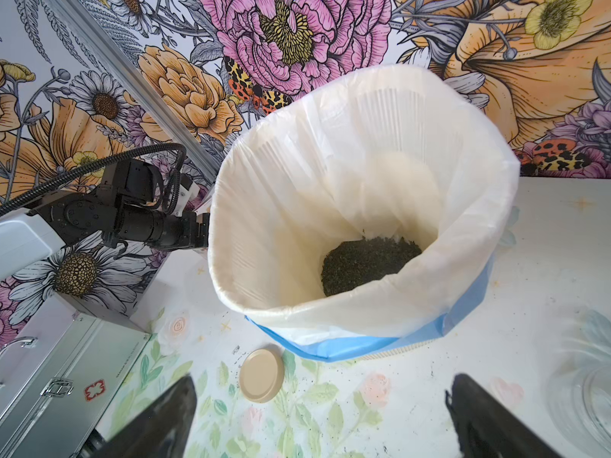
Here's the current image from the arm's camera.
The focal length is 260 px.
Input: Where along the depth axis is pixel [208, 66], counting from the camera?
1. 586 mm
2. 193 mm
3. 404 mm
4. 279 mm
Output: 1.
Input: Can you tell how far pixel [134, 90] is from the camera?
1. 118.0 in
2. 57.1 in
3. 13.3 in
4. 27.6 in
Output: 4.
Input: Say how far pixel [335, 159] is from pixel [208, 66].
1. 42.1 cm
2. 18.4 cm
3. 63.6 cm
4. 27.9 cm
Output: 1.
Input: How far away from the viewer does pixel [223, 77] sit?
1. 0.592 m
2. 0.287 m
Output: 1.
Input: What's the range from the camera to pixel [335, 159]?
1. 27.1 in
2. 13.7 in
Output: 2.
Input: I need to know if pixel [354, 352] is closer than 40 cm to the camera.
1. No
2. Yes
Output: 2.
